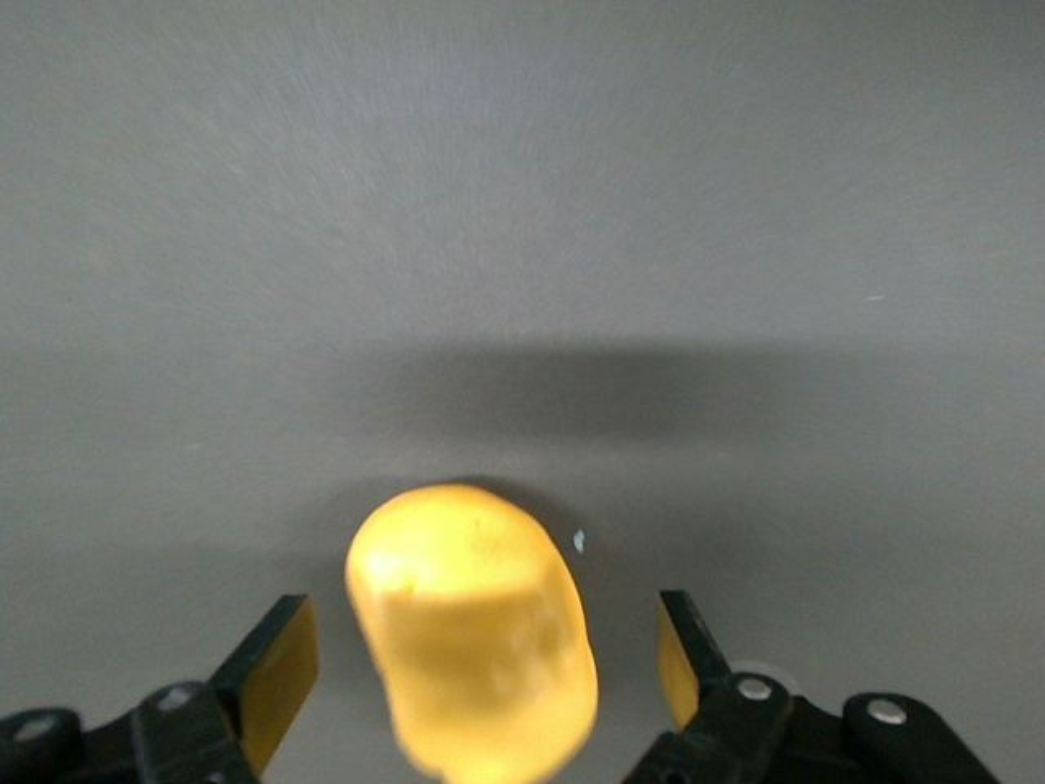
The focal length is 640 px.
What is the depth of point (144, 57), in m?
0.18
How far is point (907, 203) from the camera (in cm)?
19.5
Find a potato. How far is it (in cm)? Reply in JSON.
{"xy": [471, 628], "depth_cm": 16.8}
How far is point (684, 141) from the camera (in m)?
0.19
